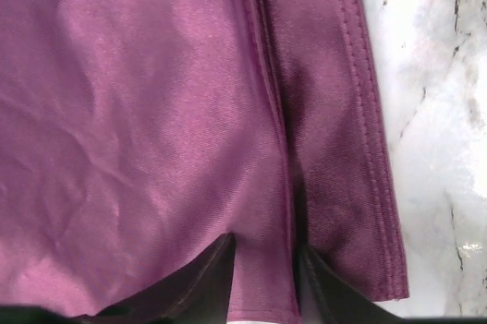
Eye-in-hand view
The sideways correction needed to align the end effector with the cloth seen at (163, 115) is 4.1 cm left.
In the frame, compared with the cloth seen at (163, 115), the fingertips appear lower.
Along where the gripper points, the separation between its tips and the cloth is 4.2 cm.
